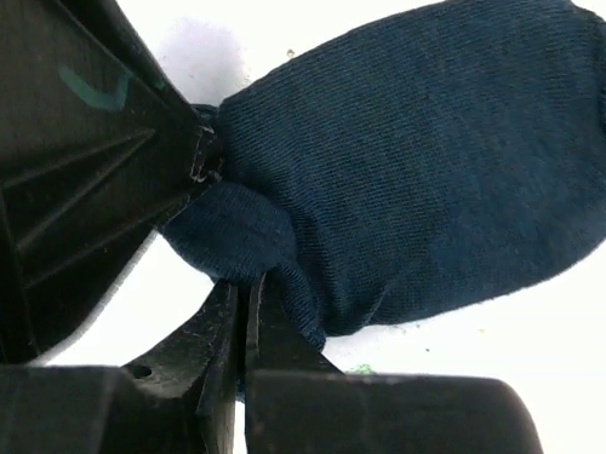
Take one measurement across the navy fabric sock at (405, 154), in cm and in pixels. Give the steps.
True span: about 8.5 cm
Edges: (367, 25), (451, 309)
Span in pixels = sqrt((451 - 367)^2 + (309 - 25)^2) = 296 px
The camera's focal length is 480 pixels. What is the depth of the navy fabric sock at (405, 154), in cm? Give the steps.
Depth = focal length * true span / span in pixels = 480 * 8.5 / 296 = 13.8 cm
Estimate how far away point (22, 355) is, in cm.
7.5
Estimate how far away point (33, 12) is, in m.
0.065
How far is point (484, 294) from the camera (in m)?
0.139
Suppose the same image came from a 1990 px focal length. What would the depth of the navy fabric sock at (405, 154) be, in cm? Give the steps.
Depth = focal length * true span / span in pixels = 1990 * 8.5 / 296 = 57.1 cm
